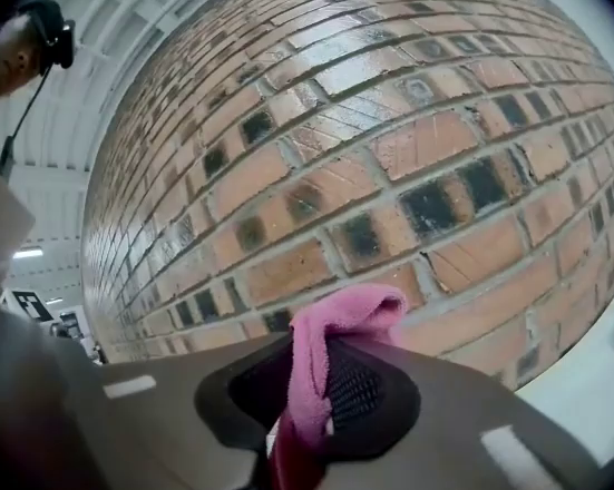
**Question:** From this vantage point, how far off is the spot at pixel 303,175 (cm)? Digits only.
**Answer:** 16.7

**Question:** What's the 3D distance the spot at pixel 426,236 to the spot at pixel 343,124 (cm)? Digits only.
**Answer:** 13.7

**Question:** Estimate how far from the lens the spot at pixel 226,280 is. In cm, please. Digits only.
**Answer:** 20.8

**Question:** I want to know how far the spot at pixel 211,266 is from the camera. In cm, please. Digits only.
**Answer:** 21.6

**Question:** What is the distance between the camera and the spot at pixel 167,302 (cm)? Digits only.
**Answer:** 26.9

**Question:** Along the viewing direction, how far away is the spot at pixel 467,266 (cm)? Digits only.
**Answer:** 12.0

